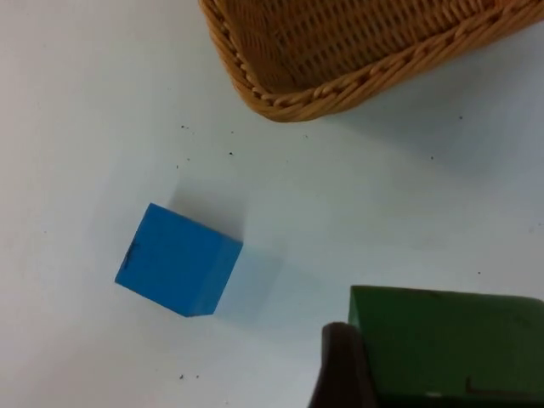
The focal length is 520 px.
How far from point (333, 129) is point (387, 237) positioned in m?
0.077

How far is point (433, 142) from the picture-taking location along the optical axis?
31.7 centimetres

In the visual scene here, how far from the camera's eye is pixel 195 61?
357 millimetres

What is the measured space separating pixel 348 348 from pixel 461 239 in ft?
0.740

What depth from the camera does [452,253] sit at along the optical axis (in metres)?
0.305

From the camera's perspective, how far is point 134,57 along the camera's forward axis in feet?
1.203

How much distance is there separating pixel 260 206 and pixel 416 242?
0.324ft

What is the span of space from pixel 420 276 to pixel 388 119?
0.325ft

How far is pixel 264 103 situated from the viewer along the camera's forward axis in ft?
0.885

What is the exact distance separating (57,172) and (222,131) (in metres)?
0.121

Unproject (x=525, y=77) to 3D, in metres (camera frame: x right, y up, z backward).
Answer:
(0.152, 0.084, -0.312)

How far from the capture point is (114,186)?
13.97 inches

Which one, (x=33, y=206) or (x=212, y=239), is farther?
(x=33, y=206)

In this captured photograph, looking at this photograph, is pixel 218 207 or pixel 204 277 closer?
pixel 204 277

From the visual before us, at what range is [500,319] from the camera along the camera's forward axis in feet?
0.362

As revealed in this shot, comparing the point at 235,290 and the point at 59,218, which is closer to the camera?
the point at 235,290

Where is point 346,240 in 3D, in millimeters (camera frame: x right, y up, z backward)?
(46, -13, -318)

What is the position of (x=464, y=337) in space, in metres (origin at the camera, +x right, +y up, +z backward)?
(0.039, -0.024, -0.104)

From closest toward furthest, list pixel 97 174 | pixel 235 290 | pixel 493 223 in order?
pixel 493 223
pixel 235 290
pixel 97 174

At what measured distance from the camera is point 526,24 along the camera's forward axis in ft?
0.826

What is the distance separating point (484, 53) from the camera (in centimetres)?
31.9

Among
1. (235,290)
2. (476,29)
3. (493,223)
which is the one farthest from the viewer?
(235,290)

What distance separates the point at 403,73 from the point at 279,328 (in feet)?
0.537
